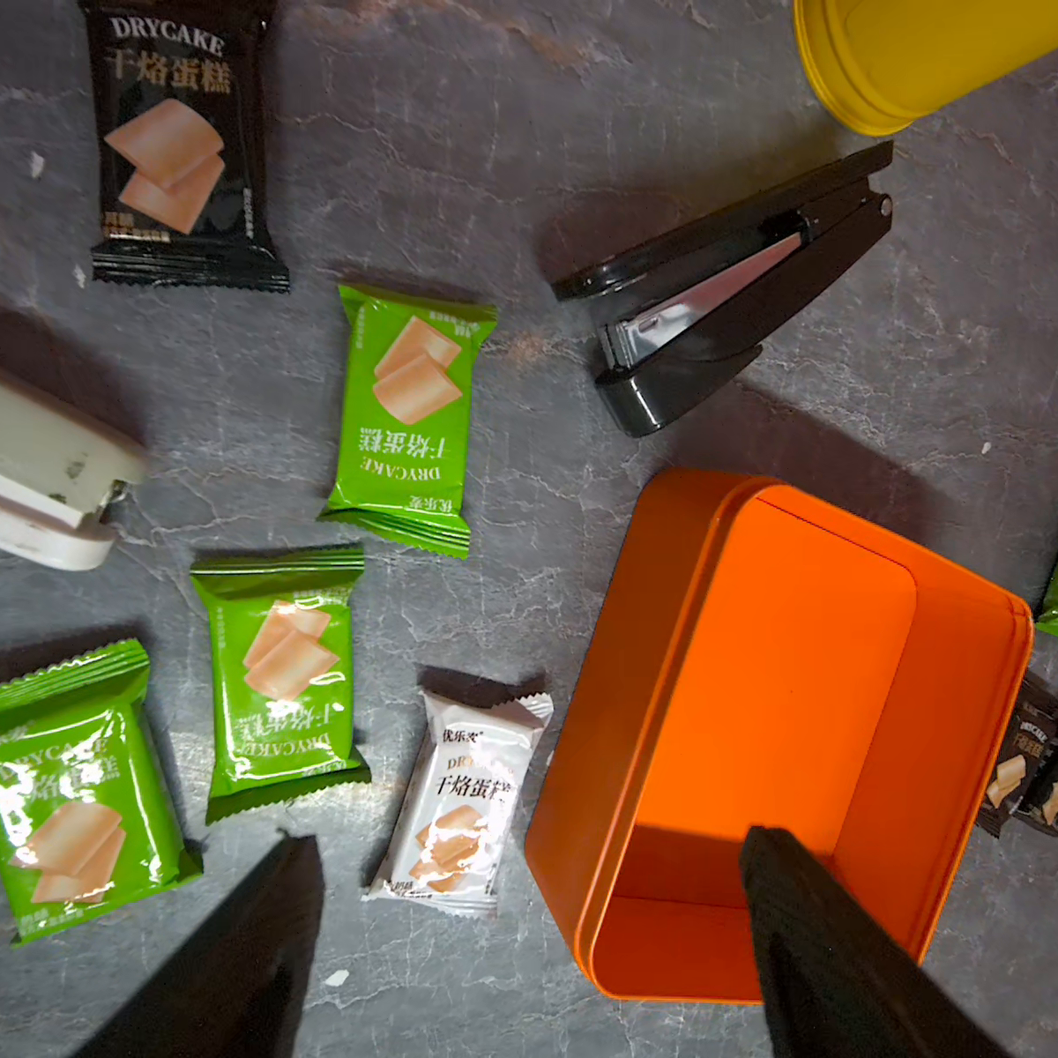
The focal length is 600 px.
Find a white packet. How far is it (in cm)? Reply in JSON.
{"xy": [437, 868], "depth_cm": 22.9}
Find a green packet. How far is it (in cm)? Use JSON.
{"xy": [73, 799], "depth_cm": 18.2}
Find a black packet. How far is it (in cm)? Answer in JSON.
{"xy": [179, 49], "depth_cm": 16.7}
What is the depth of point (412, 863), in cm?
22.4
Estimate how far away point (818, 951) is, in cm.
7.3
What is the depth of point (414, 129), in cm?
20.5
